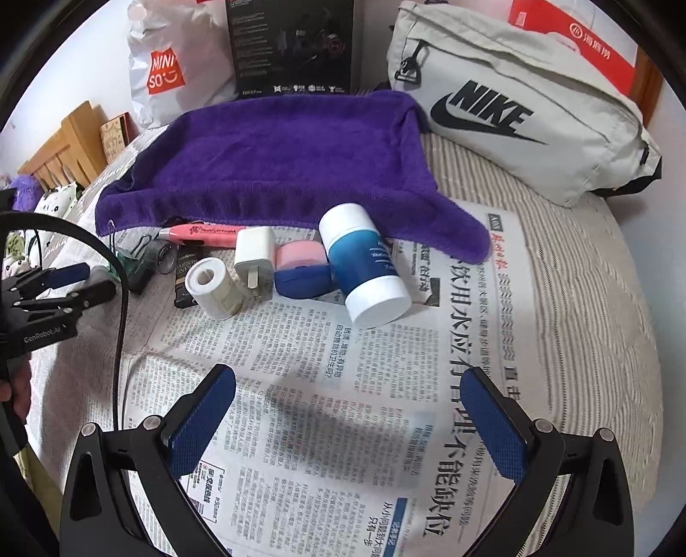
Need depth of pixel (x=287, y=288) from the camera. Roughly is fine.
approximately 16cm
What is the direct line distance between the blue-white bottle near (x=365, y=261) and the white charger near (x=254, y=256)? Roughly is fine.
approximately 7cm
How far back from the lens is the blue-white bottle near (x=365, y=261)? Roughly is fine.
approximately 15cm
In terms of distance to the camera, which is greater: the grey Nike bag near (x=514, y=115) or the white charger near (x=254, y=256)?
the grey Nike bag
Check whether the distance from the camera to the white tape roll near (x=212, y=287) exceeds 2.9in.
yes
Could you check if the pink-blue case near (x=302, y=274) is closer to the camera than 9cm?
no
